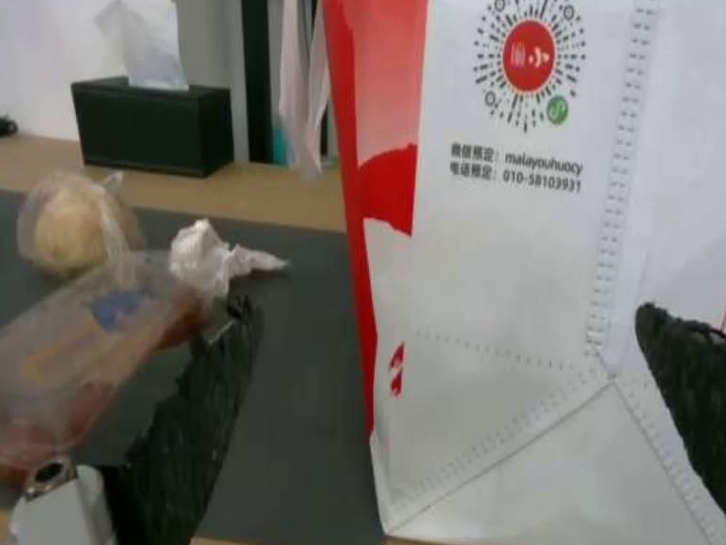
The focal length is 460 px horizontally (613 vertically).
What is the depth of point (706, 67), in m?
0.17
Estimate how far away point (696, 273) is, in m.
0.19
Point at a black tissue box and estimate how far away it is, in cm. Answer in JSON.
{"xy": [133, 128], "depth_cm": 72.5}
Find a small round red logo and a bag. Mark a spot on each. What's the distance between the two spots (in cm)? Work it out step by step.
Small round red logo: pixel (528, 53), depth ≈ 18.6 cm
Bag: pixel (575, 151), depth ≈ 19.0 cm
Offset across the image ≈ 3.6 cm
Depth offset = 19.0 - 18.6 = 0.4 cm
Total distance = sqrt(offset across the image^2 + depth offset^2) = sqrt(3.6^2 + 0.4^2) = 3.6 cm
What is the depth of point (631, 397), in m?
0.21
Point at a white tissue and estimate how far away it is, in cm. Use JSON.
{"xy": [206, 262], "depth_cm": 46.2}
